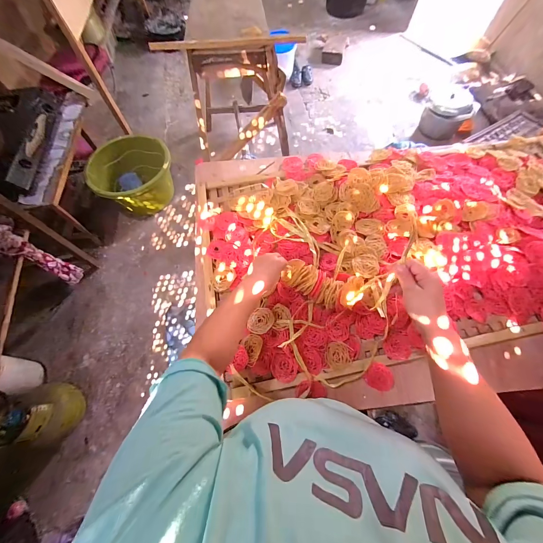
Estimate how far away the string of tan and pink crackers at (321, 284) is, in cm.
57.5
